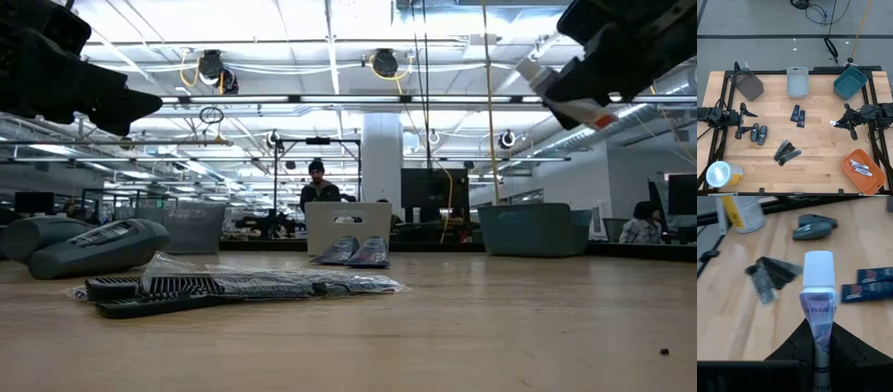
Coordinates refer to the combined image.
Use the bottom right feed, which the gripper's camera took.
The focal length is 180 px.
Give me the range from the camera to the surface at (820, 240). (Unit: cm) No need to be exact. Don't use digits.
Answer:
forty-seven centimetres
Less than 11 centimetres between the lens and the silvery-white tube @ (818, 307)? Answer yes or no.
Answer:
yes
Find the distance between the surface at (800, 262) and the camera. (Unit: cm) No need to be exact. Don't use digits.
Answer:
forty-two centimetres
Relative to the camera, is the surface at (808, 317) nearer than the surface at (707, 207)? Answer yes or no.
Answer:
yes
